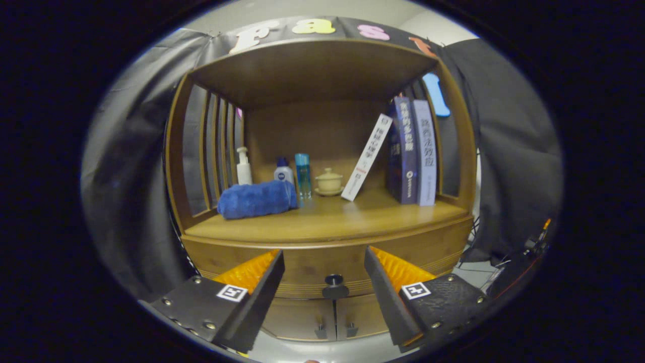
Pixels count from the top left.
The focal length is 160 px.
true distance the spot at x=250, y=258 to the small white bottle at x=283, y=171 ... 0.343 metres.
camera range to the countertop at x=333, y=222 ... 0.267 metres.
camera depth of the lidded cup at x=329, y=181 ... 0.456 metres.
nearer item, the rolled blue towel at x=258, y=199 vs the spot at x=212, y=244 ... The spot at x=212, y=244.
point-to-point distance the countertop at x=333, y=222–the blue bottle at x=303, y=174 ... 0.249 metres.
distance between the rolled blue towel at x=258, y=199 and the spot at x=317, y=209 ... 0.127 metres.
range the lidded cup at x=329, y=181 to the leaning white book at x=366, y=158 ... 0.130 metres.
